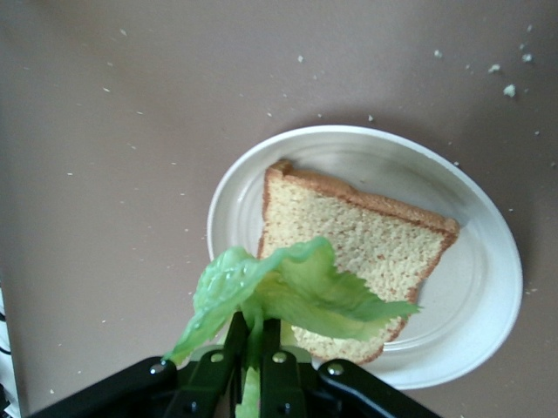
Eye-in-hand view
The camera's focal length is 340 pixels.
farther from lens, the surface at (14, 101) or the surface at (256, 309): The surface at (14, 101)
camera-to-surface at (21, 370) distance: 0.68 meters
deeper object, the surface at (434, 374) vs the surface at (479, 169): The surface at (434, 374)
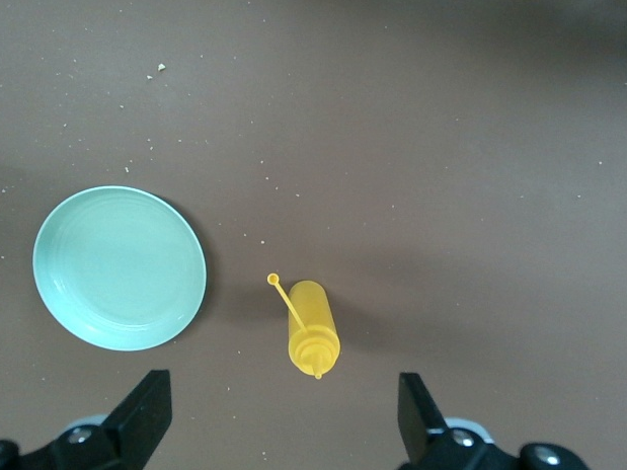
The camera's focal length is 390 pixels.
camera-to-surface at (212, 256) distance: 0.48 meters
